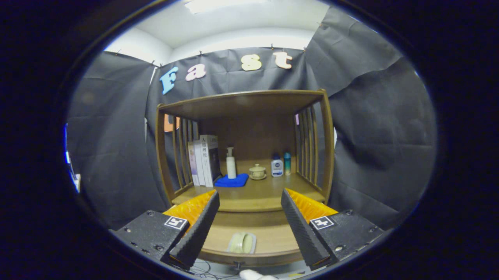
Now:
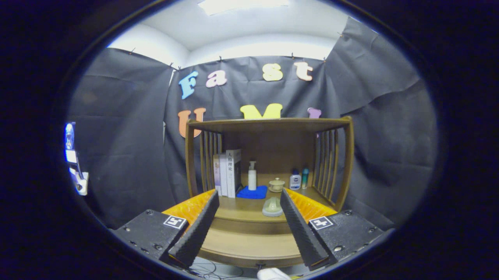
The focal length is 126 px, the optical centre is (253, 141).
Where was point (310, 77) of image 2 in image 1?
[289, 66]
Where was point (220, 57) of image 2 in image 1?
[200, 52]
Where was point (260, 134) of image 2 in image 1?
[236, 120]
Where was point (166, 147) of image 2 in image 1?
[149, 144]
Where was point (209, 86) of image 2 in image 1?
[188, 79]
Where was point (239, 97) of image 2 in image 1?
[217, 88]
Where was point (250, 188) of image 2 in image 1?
[229, 176]
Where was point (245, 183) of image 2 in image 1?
[224, 172]
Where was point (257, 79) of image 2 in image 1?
[235, 70]
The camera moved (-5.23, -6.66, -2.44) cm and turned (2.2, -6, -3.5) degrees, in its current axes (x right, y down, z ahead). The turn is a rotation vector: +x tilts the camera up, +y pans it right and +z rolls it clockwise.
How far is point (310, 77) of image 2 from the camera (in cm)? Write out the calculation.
Match in image 1: (289, 66)
Lens distortion: too large to triangulate
Depth ≈ 100.7 cm
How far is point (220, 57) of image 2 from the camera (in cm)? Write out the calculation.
Match in image 1: (200, 52)
Lens distortion: too large to triangulate
Depth ≈ 115.3 cm
